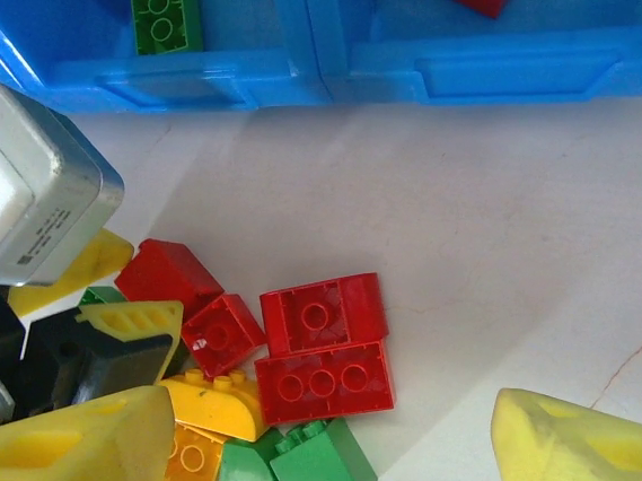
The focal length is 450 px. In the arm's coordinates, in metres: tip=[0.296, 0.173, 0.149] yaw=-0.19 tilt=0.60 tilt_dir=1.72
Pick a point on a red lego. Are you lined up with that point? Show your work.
Red lego: pixel (337, 312)
Spot straight below the gripper: (387, 346)
Gap right in the picture ≈ -0.023 m
Gap up in the picture ≈ 0.016 m
Picture right, in the arm's axes = (cos(yaw), sin(yaw)) = (cos(-0.19), sin(-0.19)) = (0.982, -0.189)
Picture up, in the arm's axes = (-sin(yaw), cos(yaw)) = (0.189, 0.982)
Move = gap right × picture right + gap up × picture up = -0.023 × (0.982, -0.189) + 0.016 × (0.189, 0.982) = (-0.020, 0.020) m
Goal = tip + move = (0.296, 0.173) + (-0.020, 0.020) = (0.276, 0.193) m
Length of the move = √((-0.020)² + 0.020²) = 0.028 m
Lined up (within 0.02 m)? 0.028 ≥ 0.02, so no
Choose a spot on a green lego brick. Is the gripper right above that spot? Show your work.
Green lego brick: pixel (323, 470)
Spot straight below the gripper: (387, 346)
Gap right in the picture ≈ -0.027 m
Gap up in the picture ≈ -0.055 m
Picture right, in the arm's axes = (cos(yaw), sin(yaw)) = (cos(-0.19), sin(-0.19)) = (0.982, -0.189)
Picture up, in the arm's axes = (-sin(yaw), cos(yaw)) = (0.189, 0.982)
Move = gap right × picture right + gap up × picture up = -0.027 × (0.982, -0.189) + (-0.055) × (0.189, 0.982) = (-0.037, -0.049) m
Goal = tip + move = (0.296, 0.173) + (-0.037, -0.049) = (0.259, 0.124) m
Length of the move = √((-0.037)² + (-0.049)²) = 0.061 m
Lined up (within 0.02 m)? 0.061 ≥ 0.02, so no
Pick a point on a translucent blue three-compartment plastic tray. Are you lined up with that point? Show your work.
Translucent blue three-compartment plastic tray: pixel (318, 42)
Spot straight below the gripper: (387, 346)
Gap right in the picture ≈ -0.020 m
Gap up in the picture ≈ 0.122 m
Picture right, in the arm's axes = (cos(yaw), sin(yaw)) = (cos(-0.19), sin(-0.19)) = (0.982, -0.189)
Picture up, in the arm's axes = (-sin(yaw), cos(yaw)) = (0.189, 0.982)
Move = gap right × picture right + gap up × picture up = -0.020 × (0.982, -0.189) + 0.122 × (0.189, 0.982) = (0.003, 0.124) m
Goal = tip + move = (0.296, 0.173) + (0.003, 0.124) = (0.299, 0.297) m
Length of the move = √(0.003² + 0.124²) = 0.124 m
Lined up (within 0.02 m)? 0.124 ≥ 0.02, so no
